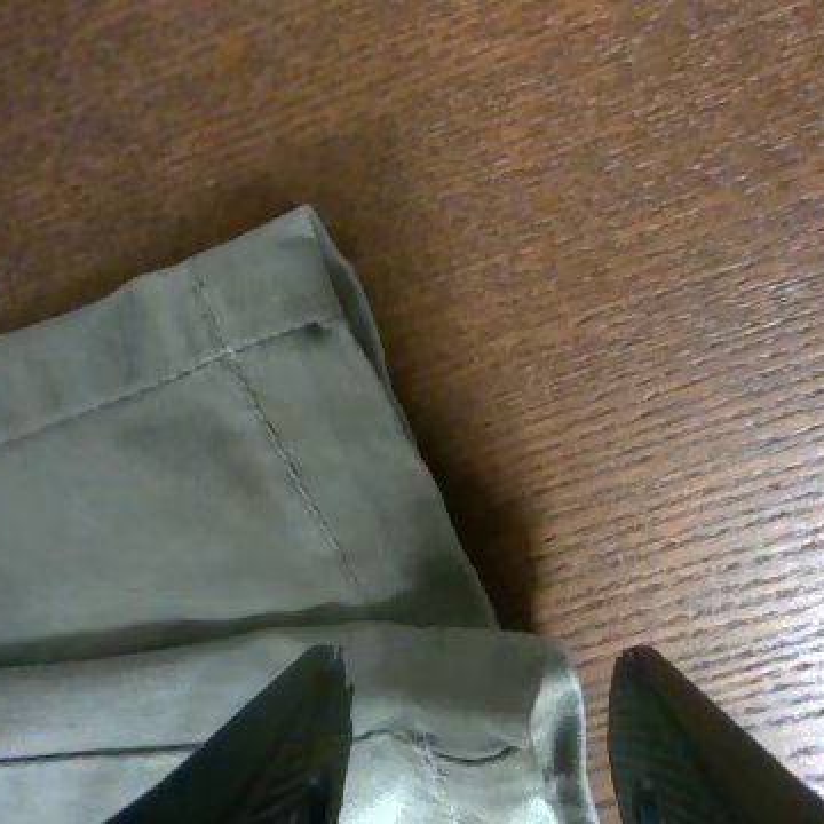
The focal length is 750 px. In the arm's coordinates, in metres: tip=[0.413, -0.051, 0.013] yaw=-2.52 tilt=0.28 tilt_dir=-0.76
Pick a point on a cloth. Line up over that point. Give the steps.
Cloth: at (106, 506)
Spot straight below the gripper: (479, 663)
Gap right in the image ≈ -0.057 m
Gap up in the image ≈ 0.017 m
Image right, in the arm's axes = (cos(yaw), sin(yaw)) = (cos(-2.52), sin(-2.52)) = (-0.813, -0.582)
Image up, in the arm's axes = (-sin(yaw), cos(yaw)) = (0.582, -0.813)
Move = gap right × image right + gap up × image up = -0.057 × (-0.813, -0.582) + 0.017 × (0.582, -0.813) = (0.056, 0.019) m
New position = tip + move = (0.413, -0.051) + (0.056, 0.019) = (0.469, -0.032) m
Length of the move = √(0.056² + 0.019²) = 0.059 m
Already lined up (within 0.02 m)? 0.059 ≥ 0.02, so no
